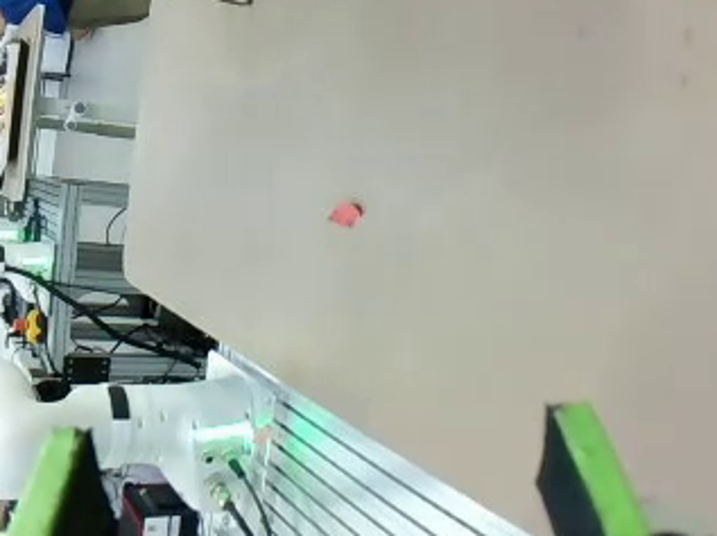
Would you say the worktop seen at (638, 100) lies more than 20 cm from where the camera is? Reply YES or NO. YES
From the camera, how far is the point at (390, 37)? about 61.5 cm
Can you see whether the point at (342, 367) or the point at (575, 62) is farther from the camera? the point at (342, 367)
